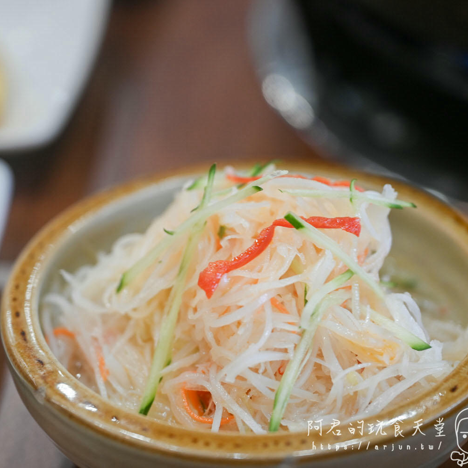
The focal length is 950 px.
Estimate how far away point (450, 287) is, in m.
0.281
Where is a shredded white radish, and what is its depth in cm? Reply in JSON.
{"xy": [252, 316], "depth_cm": 24.7}
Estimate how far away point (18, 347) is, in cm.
24.6
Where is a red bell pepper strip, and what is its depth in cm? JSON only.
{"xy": [263, 243], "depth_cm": 25.3}
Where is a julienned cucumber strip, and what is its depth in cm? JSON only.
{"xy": [169, 326], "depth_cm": 25.4}
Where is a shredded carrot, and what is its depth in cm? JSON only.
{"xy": [199, 406], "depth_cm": 25.0}
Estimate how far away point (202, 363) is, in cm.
25.4
